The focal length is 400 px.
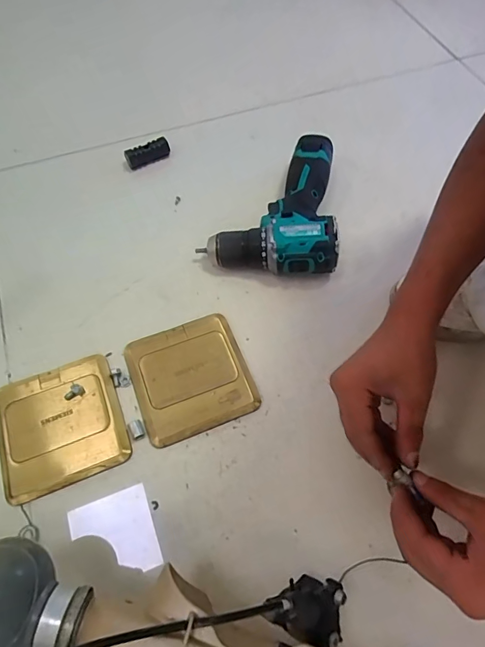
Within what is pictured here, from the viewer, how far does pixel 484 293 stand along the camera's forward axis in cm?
41.0

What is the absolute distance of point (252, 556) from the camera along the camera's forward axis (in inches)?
13.94

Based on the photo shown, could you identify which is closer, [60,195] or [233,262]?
[233,262]

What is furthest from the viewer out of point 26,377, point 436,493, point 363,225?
point 363,225

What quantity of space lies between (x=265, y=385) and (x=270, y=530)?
0.136 metres

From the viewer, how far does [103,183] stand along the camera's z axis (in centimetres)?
56.2

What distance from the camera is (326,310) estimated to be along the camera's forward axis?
18.51 inches

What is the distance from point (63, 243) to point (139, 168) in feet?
0.495

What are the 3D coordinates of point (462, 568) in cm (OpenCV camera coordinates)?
(14.5, 16.2, 26.6)

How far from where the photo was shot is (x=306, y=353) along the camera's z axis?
0.444 meters

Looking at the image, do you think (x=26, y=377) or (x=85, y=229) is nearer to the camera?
(x=26, y=377)

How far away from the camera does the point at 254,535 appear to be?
36.3cm

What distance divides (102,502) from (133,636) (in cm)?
15.8

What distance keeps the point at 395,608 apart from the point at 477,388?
0.746 ft

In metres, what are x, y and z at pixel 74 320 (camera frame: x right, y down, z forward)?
(-0.190, -0.004, 0.456)

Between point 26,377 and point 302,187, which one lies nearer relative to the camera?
point 26,377

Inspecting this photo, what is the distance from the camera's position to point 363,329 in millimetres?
450

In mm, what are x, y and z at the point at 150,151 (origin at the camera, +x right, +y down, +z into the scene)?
(-129, -241, 567)

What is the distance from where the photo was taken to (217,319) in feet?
1.492

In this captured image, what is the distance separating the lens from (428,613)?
13.33 inches

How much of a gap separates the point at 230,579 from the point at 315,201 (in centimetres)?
42.0

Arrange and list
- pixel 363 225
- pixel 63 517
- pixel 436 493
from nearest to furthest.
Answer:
1. pixel 436 493
2. pixel 63 517
3. pixel 363 225

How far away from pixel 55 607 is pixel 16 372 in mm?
246
